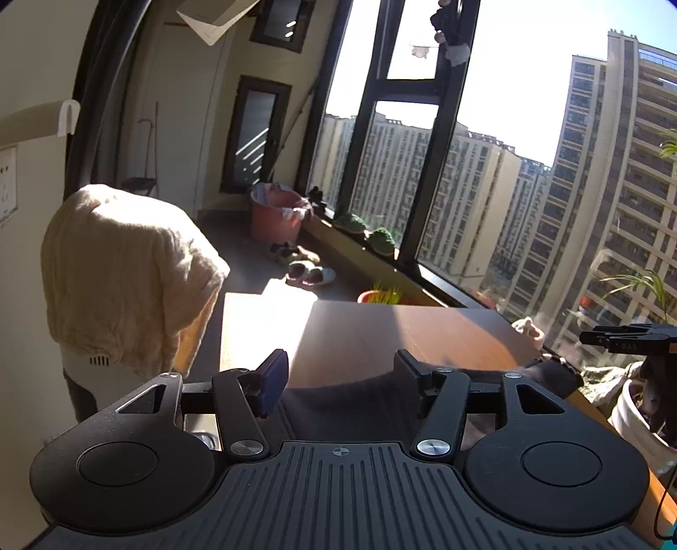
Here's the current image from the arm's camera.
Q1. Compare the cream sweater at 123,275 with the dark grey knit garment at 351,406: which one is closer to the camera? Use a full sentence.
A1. Checking the cream sweater at 123,275 against the dark grey knit garment at 351,406, the one with less depth is the cream sweater.

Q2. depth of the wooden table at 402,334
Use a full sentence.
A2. Seen from the camera, the wooden table at 402,334 lies at a depth of 451 millimetres.

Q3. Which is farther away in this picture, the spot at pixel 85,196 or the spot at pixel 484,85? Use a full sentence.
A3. Between the spot at pixel 85,196 and the spot at pixel 484,85, the one lying at greater depth is the spot at pixel 484,85.

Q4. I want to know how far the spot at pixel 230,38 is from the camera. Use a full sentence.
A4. The spot at pixel 230,38 has a depth from the camera of 1672 millimetres.

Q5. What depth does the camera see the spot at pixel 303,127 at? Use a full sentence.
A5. The estimated depth of the spot at pixel 303,127 from the camera is 2347 millimetres.

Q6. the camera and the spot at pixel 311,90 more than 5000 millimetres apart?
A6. no

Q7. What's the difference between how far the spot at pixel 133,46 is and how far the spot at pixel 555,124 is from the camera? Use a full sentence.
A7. Subtracting the depth of the spot at pixel 555,124 from that of the spot at pixel 133,46 gives 334 millimetres.

